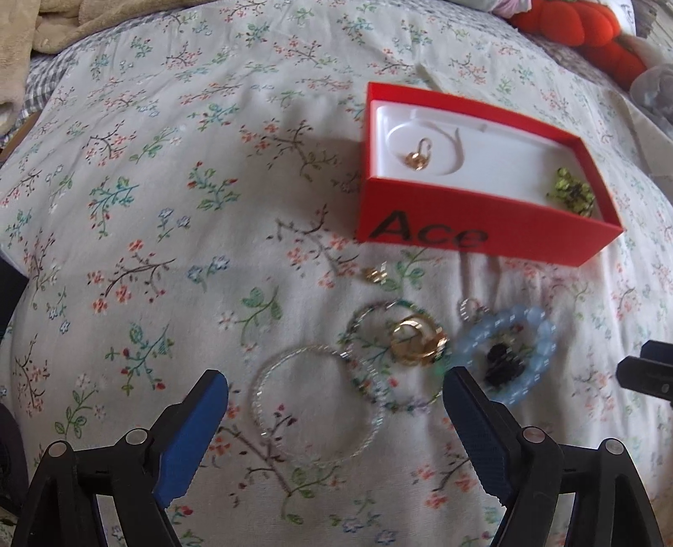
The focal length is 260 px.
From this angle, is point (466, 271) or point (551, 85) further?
point (551, 85)

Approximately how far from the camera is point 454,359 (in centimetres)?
16.0

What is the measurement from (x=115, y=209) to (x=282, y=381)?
16.7cm

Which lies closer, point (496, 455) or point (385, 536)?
point (496, 455)

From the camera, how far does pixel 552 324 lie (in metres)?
0.164

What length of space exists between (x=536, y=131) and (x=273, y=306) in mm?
225

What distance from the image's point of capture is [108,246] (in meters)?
0.162

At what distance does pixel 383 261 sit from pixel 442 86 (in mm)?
239

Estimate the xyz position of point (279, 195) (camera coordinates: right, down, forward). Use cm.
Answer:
(-3.7, -5.6, 19.0)

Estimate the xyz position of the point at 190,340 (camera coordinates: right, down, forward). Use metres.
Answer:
(-0.077, 0.030, 0.147)

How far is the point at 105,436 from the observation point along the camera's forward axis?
0.379ft

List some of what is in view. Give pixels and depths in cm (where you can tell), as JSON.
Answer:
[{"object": "gold ring", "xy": [417, 341]}, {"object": "thin silver beaded bracelet", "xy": [313, 404]}, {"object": "floral bedsheet", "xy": [168, 211], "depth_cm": 17.8}]

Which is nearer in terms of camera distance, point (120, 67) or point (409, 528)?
point (409, 528)

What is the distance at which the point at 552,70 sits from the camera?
321 mm

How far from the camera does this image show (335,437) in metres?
0.137

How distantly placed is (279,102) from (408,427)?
0.868 ft

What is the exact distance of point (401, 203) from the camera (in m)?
0.151

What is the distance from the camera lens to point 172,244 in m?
0.167
